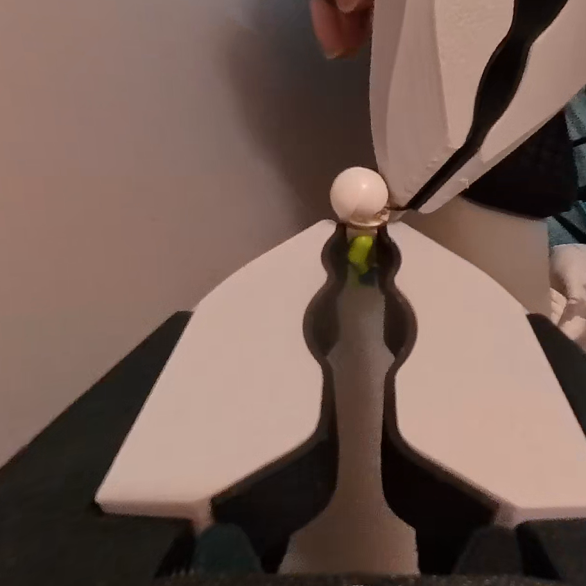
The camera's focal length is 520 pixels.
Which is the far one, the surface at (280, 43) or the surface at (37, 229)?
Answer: the surface at (280, 43)
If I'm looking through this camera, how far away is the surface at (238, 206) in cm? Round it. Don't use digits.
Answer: sixteen centimetres
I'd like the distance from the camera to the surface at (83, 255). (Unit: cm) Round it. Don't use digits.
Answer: thirteen centimetres
